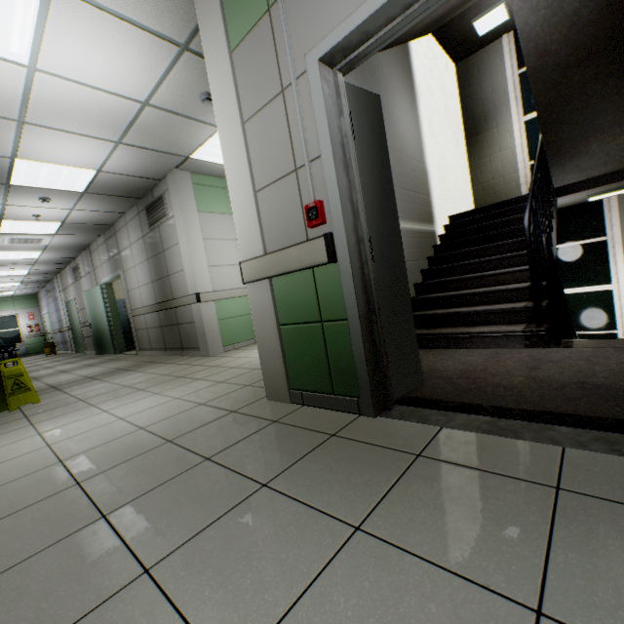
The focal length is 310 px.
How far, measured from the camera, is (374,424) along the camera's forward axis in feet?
5.91

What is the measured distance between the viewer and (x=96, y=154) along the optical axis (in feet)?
14.7

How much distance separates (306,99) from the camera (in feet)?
6.18

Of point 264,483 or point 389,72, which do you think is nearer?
point 264,483

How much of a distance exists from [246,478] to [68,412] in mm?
2879

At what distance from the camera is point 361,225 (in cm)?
189

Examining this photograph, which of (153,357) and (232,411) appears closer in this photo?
(232,411)

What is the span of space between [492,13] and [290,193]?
6.40m

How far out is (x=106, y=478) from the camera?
67.1 inches

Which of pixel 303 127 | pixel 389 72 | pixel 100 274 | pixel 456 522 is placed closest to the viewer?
pixel 456 522

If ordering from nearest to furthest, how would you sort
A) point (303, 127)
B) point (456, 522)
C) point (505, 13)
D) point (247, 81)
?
point (456, 522)
point (303, 127)
point (247, 81)
point (505, 13)

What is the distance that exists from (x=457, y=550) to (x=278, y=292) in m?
1.78

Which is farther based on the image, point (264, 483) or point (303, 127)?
point (303, 127)

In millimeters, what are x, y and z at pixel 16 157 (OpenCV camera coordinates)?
(-4038, -2109, 4258)

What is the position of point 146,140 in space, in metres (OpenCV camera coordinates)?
(-2.31, -2.40, 4.37)

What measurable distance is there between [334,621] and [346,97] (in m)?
2.41

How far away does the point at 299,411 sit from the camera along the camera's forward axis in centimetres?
219

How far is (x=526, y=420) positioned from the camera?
5.11 feet

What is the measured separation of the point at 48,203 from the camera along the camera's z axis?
5.65 metres

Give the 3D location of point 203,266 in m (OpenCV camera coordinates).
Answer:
(-1.94, -0.81, 5.58)

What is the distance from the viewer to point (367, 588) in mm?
840

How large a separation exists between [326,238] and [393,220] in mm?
607

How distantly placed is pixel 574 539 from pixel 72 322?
15452 millimetres
